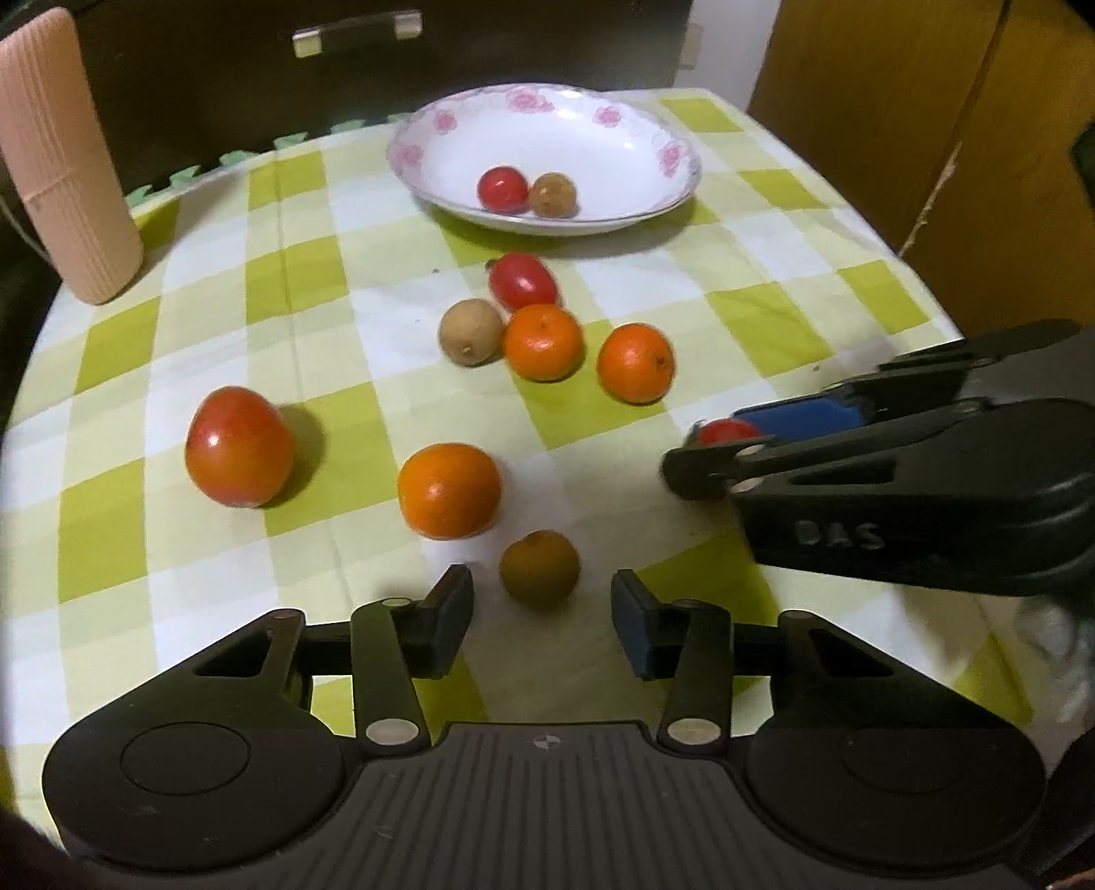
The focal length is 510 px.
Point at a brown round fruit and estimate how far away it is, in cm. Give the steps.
Position in the image: (469, 332)
Endpoints: (440, 347), (501, 317)
Span in pixels = sqrt((501 - 440)^2 + (347 - 317)^2) = 68 px
Actual span ≈ 2.7 cm
Distance = focal length * actual span / span in pixels = 510 * 2.7 / 68 = 20.2 cm
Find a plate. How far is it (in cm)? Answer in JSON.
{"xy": [629, 165], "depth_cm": 29.0}
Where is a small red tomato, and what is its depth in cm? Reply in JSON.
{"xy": [241, 446], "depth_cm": 14.6}
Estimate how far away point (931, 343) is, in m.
0.25
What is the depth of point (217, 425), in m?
0.14
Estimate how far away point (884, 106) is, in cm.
50.3
